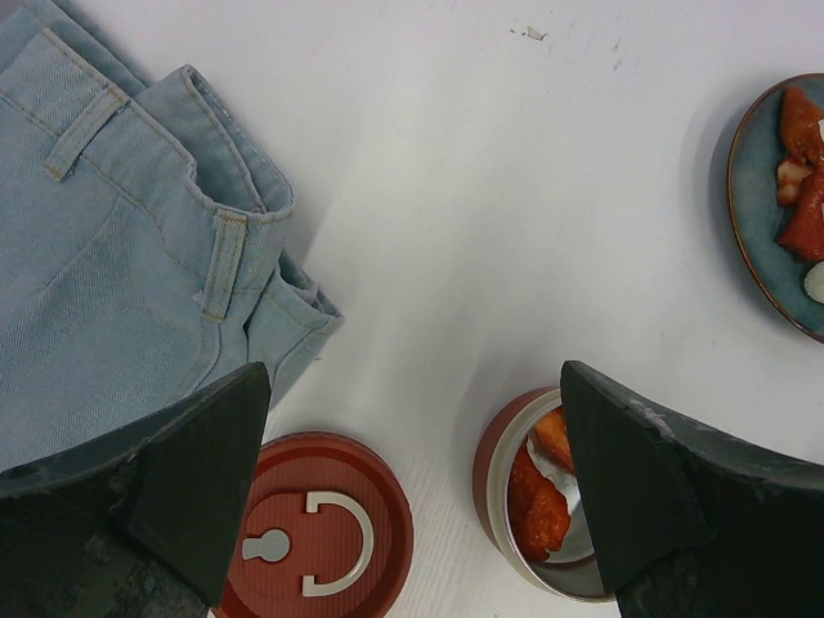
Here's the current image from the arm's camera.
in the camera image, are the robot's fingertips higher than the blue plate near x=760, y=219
No

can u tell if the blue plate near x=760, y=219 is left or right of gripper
Right

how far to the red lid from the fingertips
17.0 cm

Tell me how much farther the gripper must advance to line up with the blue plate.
20.1 cm

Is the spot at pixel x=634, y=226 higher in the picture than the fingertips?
Yes

